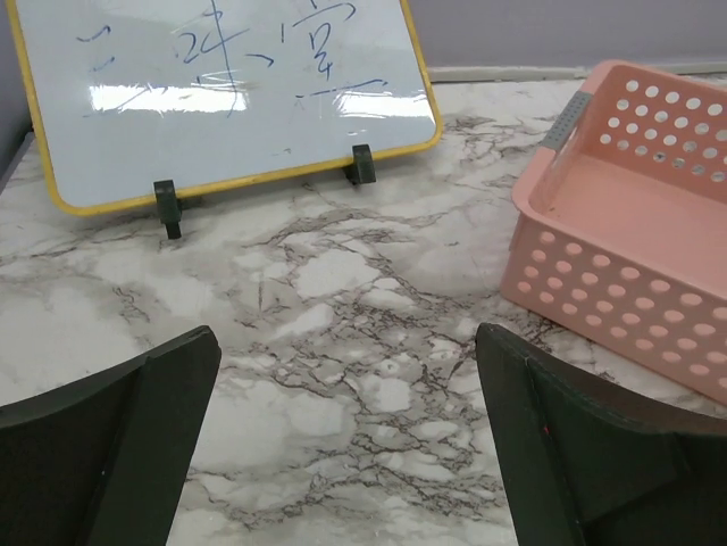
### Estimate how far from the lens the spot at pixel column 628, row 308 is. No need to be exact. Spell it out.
ten inches

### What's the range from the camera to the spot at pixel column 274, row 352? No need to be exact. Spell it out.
eleven inches

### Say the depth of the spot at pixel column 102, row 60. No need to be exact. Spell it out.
thirteen inches

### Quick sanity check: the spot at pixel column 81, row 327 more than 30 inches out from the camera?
no

